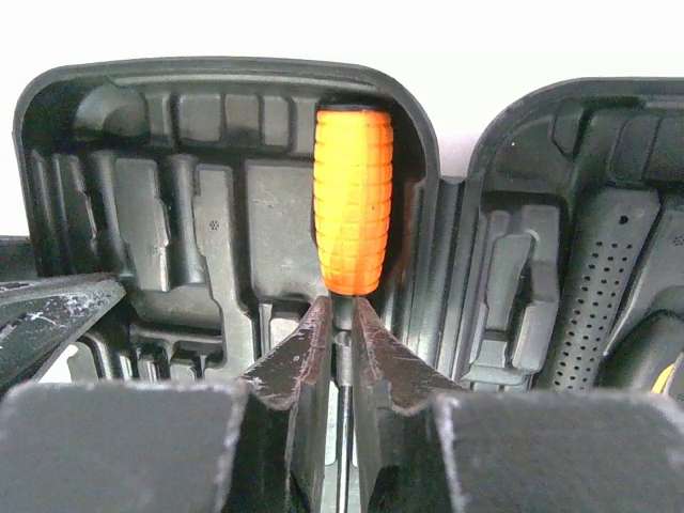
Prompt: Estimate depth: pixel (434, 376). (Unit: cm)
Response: I'd estimate 8.0 cm.

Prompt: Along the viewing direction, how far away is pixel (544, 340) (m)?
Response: Approximately 0.148 m.

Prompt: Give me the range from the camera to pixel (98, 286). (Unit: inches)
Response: Pixel (98, 286) sits about 6.3 in away.

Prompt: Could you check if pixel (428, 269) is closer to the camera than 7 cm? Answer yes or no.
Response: no

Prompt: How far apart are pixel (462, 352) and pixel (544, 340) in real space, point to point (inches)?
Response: Roughly 1.1 in in a straight line.

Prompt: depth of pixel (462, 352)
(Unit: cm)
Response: Maybe 15.1 cm.

